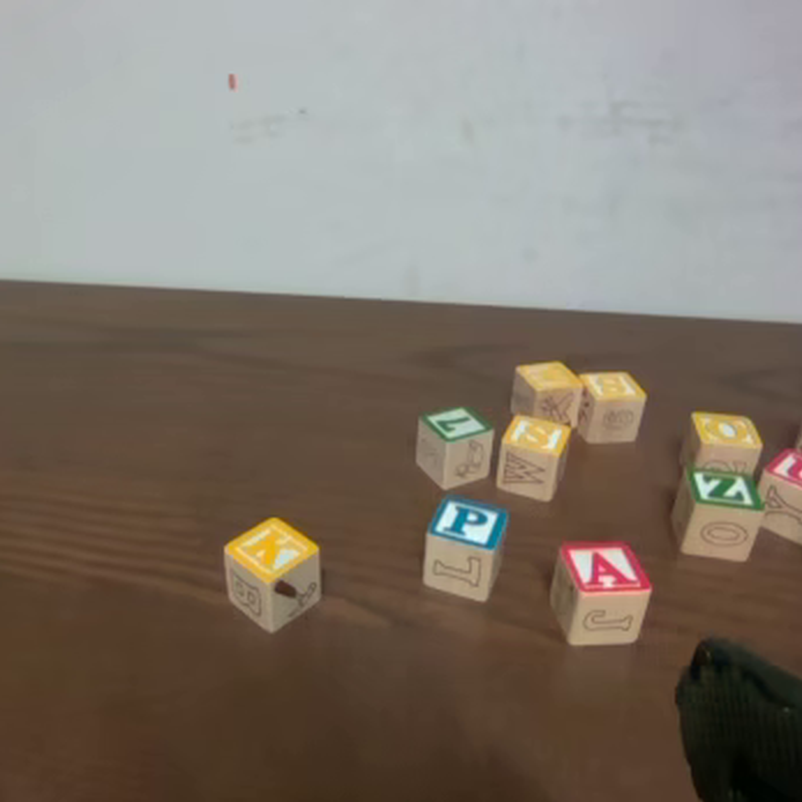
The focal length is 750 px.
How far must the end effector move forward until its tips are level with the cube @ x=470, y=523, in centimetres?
Around 20.6 centimetres forward.
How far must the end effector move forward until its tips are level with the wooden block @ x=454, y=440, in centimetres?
Around 27.2 centimetres forward.
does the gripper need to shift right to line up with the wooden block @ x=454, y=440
yes
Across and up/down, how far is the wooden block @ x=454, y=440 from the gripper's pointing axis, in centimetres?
Go 7.2 centimetres right and 10.9 centimetres down.
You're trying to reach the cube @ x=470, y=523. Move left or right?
The cube @ x=470, y=523? right.
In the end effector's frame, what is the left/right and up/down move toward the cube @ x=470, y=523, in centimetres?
The gripper should go 6.9 centimetres right and 11.6 centimetres down.
